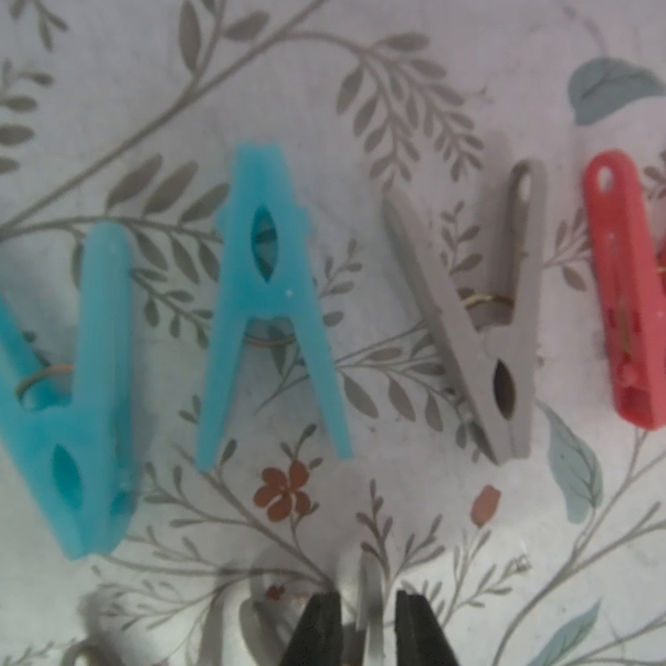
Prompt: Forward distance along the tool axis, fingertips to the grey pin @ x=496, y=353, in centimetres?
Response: around 1.8 centimetres

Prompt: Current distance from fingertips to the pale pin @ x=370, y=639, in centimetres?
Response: around 1.1 centimetres

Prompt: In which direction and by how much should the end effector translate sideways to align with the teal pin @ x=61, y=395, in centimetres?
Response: left 5.8 centimetres

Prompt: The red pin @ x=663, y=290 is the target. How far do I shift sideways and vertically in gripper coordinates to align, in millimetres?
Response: right 64 millimetres, up 59 millimetres

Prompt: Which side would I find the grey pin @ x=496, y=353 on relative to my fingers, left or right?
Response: right

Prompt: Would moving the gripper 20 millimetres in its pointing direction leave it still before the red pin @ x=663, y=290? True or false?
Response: true

